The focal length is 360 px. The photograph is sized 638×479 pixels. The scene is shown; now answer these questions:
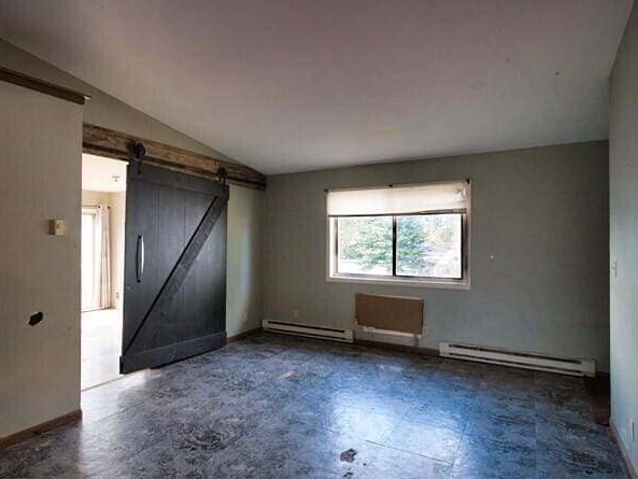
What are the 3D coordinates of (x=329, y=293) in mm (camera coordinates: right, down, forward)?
(152, 765, 5145)

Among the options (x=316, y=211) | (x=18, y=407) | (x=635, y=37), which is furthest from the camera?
(x=316, y=211)

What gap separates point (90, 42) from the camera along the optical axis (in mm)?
2707

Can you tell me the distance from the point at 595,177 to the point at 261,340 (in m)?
4.35

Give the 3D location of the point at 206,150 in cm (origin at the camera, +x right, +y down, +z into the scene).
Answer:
(-143, -113, 458)

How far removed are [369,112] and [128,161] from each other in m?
2.47

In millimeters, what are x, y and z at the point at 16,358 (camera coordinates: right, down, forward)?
(-2084, 824, 2474)

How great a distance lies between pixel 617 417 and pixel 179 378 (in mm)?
3642

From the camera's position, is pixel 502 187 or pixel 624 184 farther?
pixel 502 187

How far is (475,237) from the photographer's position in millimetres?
4215

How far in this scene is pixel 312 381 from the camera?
3.58 m

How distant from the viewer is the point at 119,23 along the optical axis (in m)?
2.46

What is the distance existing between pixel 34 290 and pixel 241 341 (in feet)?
9.23

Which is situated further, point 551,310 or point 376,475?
point 551,310

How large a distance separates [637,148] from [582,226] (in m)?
1.96

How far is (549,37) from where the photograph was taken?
2320mm

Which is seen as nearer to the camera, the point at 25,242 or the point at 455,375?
the point at 25,242

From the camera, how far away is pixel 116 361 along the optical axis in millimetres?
4125

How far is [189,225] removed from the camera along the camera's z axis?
4333 mm

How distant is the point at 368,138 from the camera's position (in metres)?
4.03

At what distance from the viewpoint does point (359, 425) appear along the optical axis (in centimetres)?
271

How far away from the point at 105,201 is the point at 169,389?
5.12 m

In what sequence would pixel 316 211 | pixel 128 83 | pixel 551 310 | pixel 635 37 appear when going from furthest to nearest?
pixel 316 211
pixel 551 310
pixel 128 83
pixel 635 37
